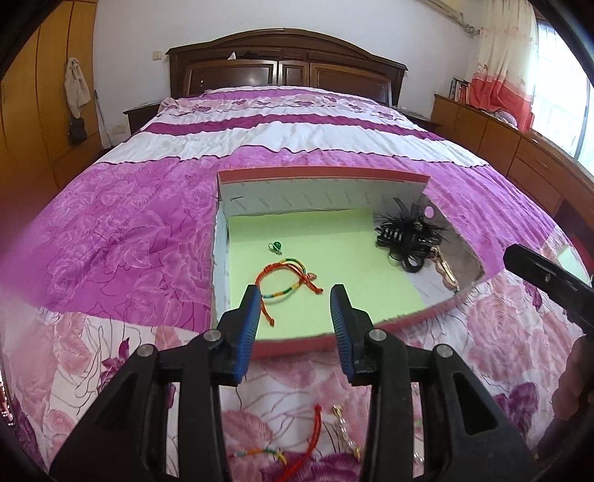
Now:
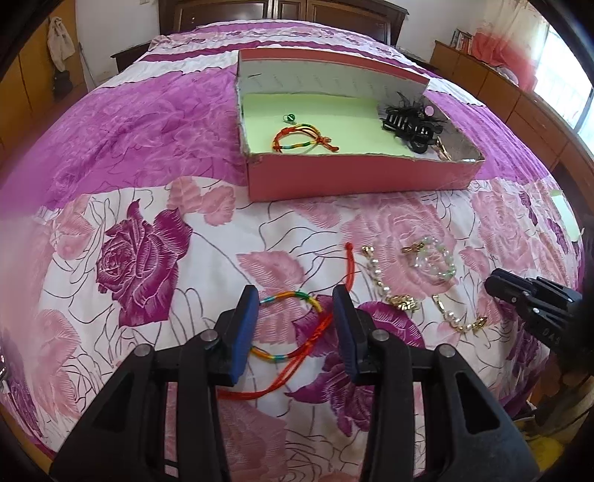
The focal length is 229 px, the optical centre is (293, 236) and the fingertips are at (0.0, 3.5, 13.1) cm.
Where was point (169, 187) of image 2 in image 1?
[154, 332]
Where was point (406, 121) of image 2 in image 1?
[402, 235]
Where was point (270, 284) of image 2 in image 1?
[243, 440]
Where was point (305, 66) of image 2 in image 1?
[292, 184]
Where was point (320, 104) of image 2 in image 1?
[310, 222]
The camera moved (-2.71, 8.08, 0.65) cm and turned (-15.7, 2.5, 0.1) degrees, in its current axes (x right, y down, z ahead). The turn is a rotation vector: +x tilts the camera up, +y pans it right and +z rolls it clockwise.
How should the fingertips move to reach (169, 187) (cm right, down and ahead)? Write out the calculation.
Match in image 1: (154, 332)
Lens distortion: too large to triangulate
Depth by eye ≈ 17.0 cm
Right of the camera ≈ -10.5 cm
Down from the camera ≈ -4.1 cm
From the fingertips = (right, down, depth) - fingertips = (-10.5, -4.1, 17.0) - (0.0, 3.5, 13.1) = (-10.5, -7.6, 3.9) cm
Between the fingers? no
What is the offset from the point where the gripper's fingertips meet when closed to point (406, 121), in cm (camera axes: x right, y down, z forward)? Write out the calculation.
Match in image 1: (402, 235)
Lens distortion: too large to triangulate
Depth by eye ≈ 23.9 cm
Right of the camera ≈ 14.5 cm
Down from the camera ≈ -14.7 cm
From the fingertips = (right, down, depth) - fingertips = (14.5, -14.7, 23.9) - (0.0, 3.5, 13.1) = (14.5, -18.2, 10.8) cm
Between the fingers? no
